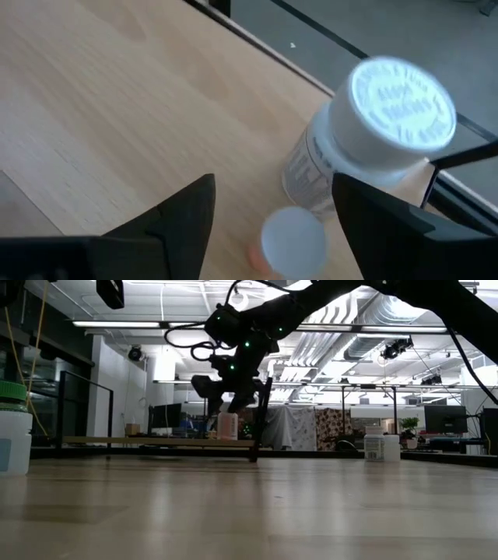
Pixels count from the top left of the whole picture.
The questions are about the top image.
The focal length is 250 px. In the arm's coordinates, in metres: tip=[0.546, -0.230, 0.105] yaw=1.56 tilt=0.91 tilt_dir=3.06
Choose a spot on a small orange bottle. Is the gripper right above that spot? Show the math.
Small orange bottle: at (289, 241)
Spot straight below the gripper: (263, 214)
Offset right in the image ≈ 0.002 m
Offset up in the image ≈ -0.025 m
Image right, in the arm's axes = (cos(yaw), sin(yaw)) = (cos(1.56), sin(1.56)) = (0.011, 1.000)
Image up, in the arm's axes = (-sin(yaw), cos(yaw)) = (-1.000, 0.011)
Move = offset right × image right + offset up × image up = 0.002 × (0.011, 1.000) + (-0.025) × (-1.000, 0.011) = (0.025, 0.002) m
Target = tip + move = (0.546, -0.230) + (0.025, 0.002) = (0.571, -0.228) m
Length of the move = √(0.025² + 0.002²) = 0.025 m
Lined up (within 0.02 m)? 0.025 ≥ 0.02, so no
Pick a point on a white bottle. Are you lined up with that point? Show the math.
White bottle: at (366, 148)
Spot straight below the gripper: (263, 214)
Offset right in the image ≈ 0.027 m
Offset up in the image ≈ 0.003 m
Image right, in the arm's axes = (cos(yaw), sin(yaw)) = (cos(1.56), sin(1.56)) = (0.011, 1.000)
Image up, in the arm's axes = (-sin(yaw), cos(yaw)) = (-1.000, 0.011)
Move = offset right × image right + offset up × image up = 0.027 × (0.011, 1.000) + 0.003 × (-1.000, 0.011) = (-0.003, 0.027) m
Target = tip + move = (0.546, -0.230) + (-0.003, 0.027) = (0.543, -0.203) m
Length of the move = √((-0.003)² + 0.027²) = 0.027 m
Lined up (within 0.02 m)? 0.027 ≥ 0.02, so no
